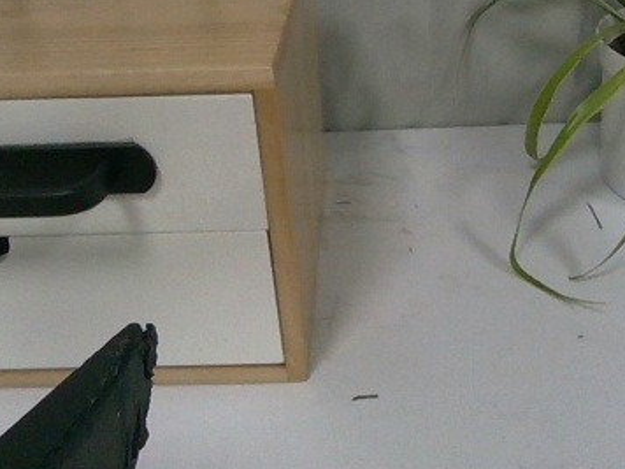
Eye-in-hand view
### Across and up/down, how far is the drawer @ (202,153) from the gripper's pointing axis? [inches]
left: 3.2 in / down: 3.7 in

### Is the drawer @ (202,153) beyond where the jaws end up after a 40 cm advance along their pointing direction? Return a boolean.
false

